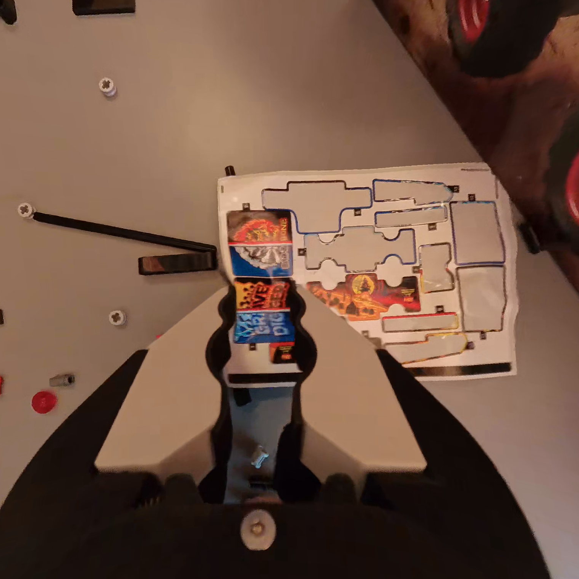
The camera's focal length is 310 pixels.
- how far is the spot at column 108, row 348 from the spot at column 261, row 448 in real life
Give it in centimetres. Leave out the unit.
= 9.2
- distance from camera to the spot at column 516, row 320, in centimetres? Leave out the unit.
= 16.1
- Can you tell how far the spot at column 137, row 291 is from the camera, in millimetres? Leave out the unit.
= 152
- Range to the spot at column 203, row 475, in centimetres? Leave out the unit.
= 6.9
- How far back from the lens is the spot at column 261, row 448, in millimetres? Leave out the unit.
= 142
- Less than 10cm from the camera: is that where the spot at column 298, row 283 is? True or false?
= False
